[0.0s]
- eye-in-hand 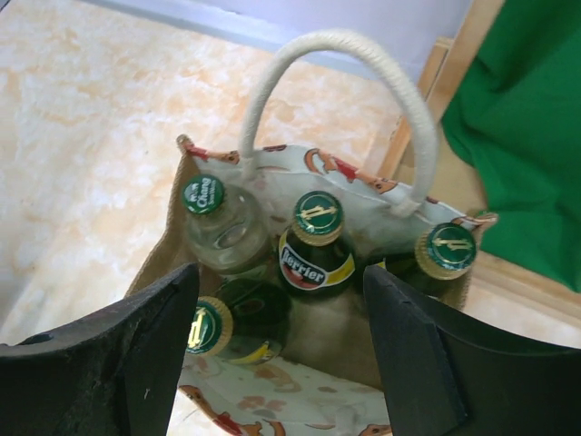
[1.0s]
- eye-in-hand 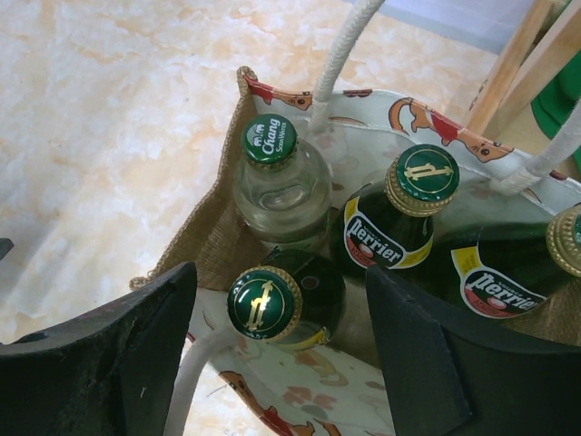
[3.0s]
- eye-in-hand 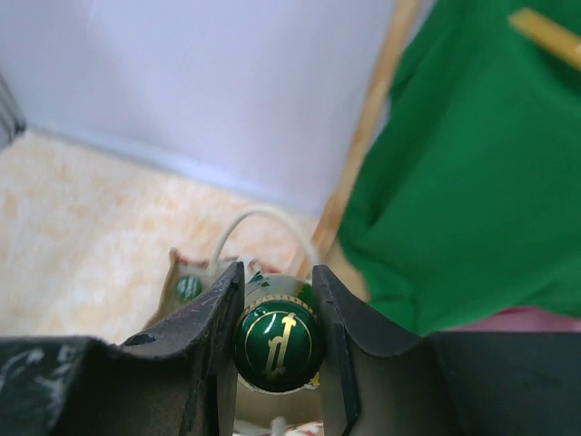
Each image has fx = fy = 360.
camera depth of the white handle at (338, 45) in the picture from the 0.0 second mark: 5.6 inches
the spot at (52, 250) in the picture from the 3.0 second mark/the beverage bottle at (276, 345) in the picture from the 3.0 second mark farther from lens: the spot at (52, 250) in the picture from the 3.0 second mark
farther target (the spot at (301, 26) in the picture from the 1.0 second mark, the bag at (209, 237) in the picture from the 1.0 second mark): the spot at (301, 26) in the picture from the 1.0 second mark
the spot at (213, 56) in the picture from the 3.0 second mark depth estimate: 19.7 inches
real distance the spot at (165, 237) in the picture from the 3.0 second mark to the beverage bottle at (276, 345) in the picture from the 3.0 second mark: 20.5 inches
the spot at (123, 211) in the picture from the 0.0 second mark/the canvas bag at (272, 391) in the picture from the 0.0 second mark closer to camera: the canvas bag at (272, 391) in the picture from the 0.0 second mark
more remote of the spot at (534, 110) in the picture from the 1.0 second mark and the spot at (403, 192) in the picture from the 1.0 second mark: the spot at (534, 110) in the picture from the 1.0 second mark
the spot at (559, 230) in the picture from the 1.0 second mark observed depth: 5.3 inches
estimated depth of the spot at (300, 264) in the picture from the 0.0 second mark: 9.1 inches
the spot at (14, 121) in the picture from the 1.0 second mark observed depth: 15.2 inches
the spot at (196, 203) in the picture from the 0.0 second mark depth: 8.3 inches
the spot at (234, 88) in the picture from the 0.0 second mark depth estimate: 17.5 inches
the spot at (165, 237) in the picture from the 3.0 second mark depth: 22.8 inches
